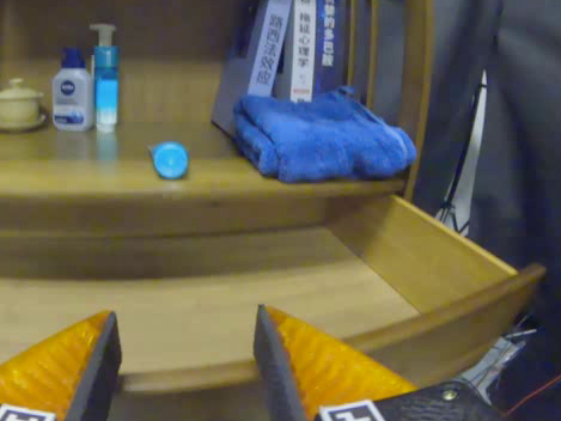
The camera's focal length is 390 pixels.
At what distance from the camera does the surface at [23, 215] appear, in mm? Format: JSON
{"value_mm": 388}
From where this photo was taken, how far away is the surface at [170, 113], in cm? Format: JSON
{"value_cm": 63.3}
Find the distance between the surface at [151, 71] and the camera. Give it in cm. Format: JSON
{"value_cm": 58.6}
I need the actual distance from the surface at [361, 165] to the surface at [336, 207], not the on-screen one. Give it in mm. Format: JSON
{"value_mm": 144}
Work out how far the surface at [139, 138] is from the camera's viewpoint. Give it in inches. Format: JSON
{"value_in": 19.4}
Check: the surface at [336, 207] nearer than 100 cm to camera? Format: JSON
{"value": true}
